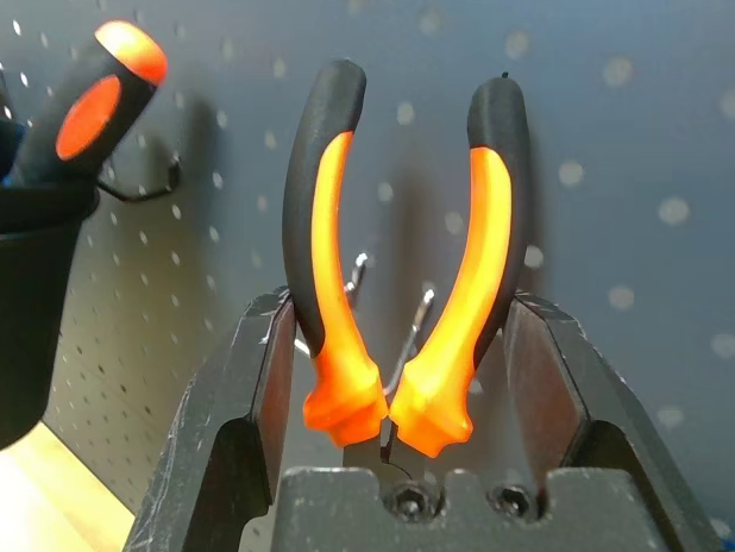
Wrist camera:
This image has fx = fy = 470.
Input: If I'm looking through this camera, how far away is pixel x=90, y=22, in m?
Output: 0.205 meters.
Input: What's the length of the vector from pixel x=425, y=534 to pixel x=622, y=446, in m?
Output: 0.044 meters.
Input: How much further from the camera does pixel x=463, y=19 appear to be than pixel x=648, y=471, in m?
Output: 0.048 meters.
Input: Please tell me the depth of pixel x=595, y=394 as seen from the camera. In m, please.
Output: 0.091 meters.
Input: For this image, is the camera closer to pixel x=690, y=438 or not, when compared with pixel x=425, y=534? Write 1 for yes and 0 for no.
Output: 0
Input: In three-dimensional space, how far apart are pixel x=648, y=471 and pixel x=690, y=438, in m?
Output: 0.066 meters.
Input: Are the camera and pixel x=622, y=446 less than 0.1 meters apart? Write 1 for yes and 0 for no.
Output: 1
